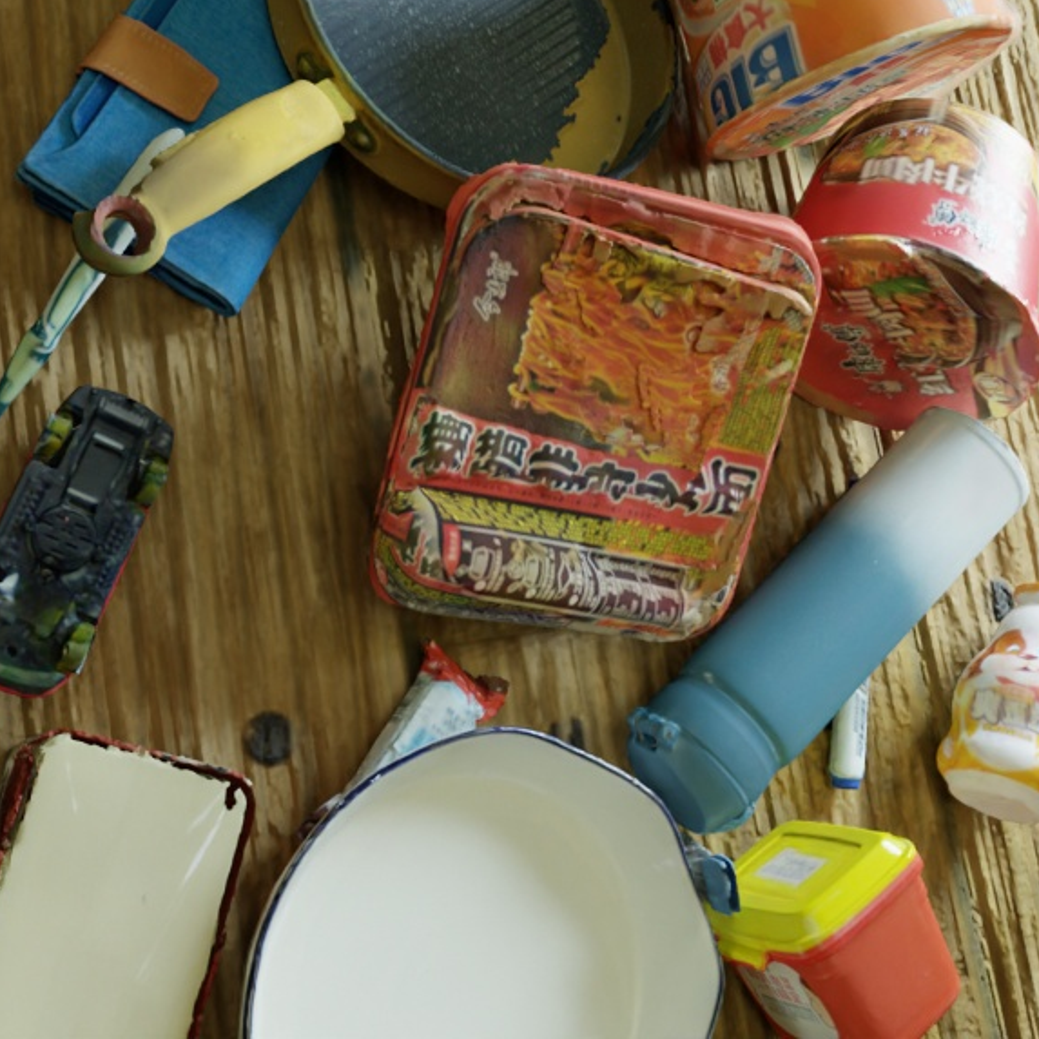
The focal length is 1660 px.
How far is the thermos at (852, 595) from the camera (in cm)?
73.7
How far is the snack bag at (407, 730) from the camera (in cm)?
67.1
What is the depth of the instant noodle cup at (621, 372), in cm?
69.0
